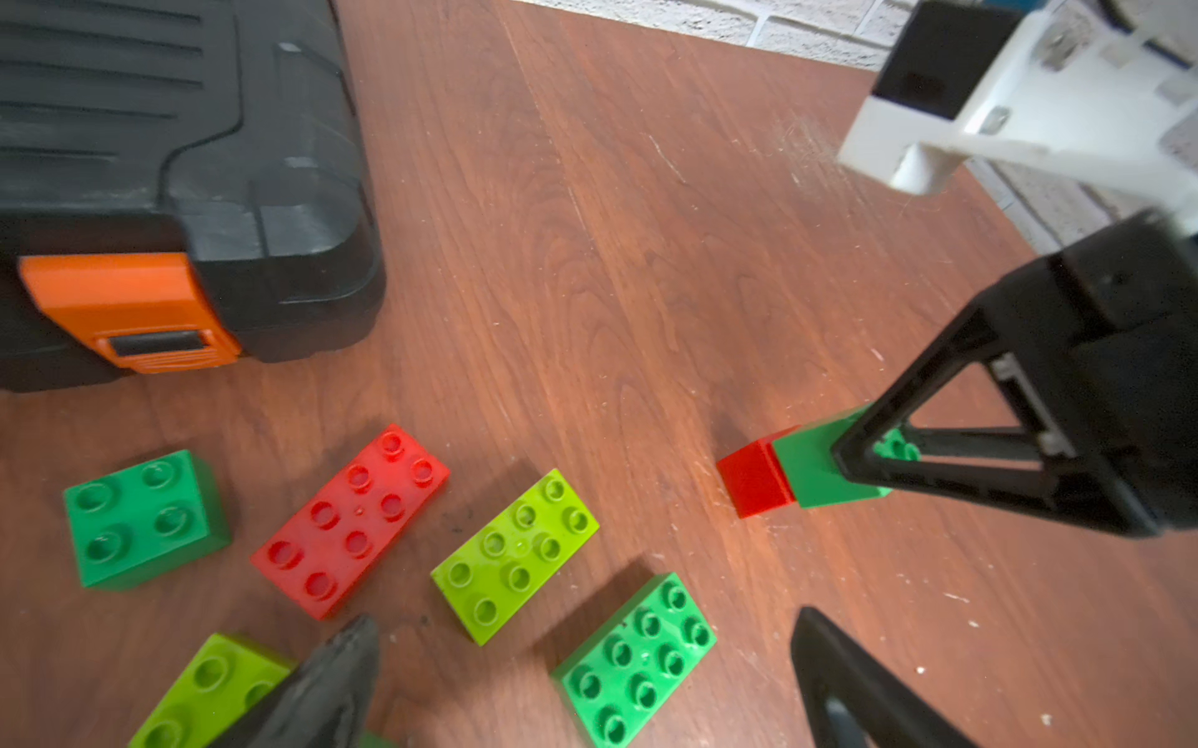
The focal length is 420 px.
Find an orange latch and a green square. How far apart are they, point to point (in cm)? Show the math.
Orange latch: at (124, 312), depth ≈ 13.0 cm
Green square: at (146, 517), depth ≈ 14.0 cm
Offset across the image ≈ 6.3 cm
Depth offset = 14.0 − 13.0 = 1.0 cm
Straight-line distance = √(offset across the image² + depth offset²) = √(6.3² + 1.0²) = 6.4 cm
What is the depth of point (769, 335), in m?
0.296
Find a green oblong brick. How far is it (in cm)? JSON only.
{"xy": [639, 661], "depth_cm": 17.0}
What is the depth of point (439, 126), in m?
0.283
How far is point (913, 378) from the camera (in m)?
0.148
